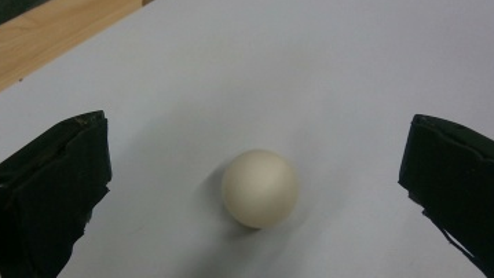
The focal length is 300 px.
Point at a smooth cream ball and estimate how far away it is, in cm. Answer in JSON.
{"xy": [260, 179], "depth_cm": 14.0}
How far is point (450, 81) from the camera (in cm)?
22.7
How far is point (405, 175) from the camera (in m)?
0.077
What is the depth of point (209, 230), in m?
0.162
